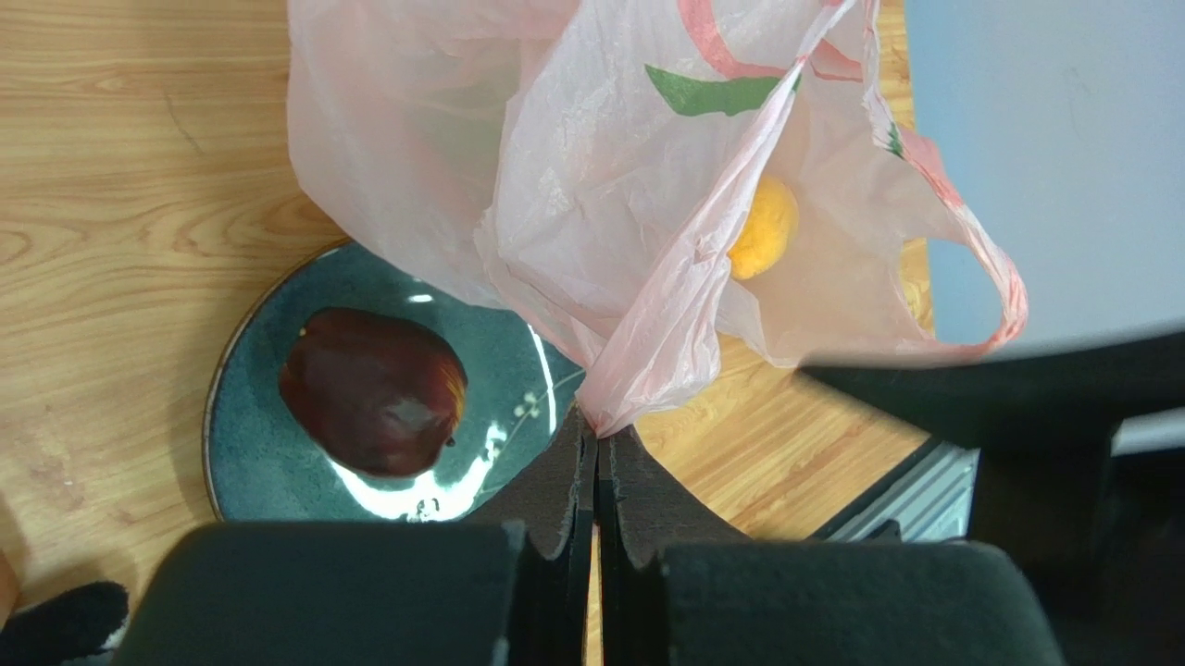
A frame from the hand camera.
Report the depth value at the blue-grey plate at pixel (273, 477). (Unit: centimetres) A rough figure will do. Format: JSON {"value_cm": 29}
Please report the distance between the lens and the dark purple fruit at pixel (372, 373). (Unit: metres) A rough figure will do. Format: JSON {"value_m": 0.26}
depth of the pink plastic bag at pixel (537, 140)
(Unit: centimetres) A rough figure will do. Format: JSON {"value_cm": 14}
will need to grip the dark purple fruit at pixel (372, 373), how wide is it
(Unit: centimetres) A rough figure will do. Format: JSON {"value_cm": 8}
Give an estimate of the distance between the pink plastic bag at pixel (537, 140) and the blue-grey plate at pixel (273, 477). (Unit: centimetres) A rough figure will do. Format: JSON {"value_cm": 24}
